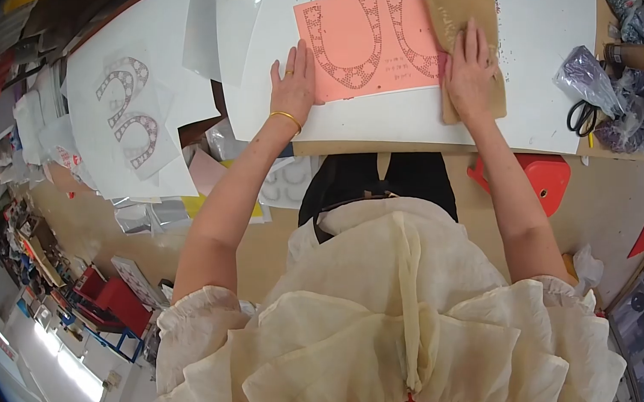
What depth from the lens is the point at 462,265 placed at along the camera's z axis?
0.687ft

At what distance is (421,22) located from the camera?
0.373 m

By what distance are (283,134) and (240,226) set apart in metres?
0.157

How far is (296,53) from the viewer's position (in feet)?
1.439

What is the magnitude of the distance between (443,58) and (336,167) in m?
0.304

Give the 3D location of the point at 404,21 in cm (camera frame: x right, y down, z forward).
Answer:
(14.3, -33.0, 38.0)

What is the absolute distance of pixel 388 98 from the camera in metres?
0.471

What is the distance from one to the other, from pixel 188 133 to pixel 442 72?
72.1 cm

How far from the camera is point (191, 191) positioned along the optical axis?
28.01 inches

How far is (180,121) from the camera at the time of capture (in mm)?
600

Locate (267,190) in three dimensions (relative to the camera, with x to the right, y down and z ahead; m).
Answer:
(-0.298, -0.055, 1.401)

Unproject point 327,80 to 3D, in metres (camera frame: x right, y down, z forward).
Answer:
(0.007, -0.235, 0.475)

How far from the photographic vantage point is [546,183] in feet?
2.529

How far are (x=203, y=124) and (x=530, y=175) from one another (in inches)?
47.29

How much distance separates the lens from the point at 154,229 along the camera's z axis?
1.895 meters

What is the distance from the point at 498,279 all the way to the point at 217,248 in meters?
0.323

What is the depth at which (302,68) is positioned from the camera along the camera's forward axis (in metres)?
0.432
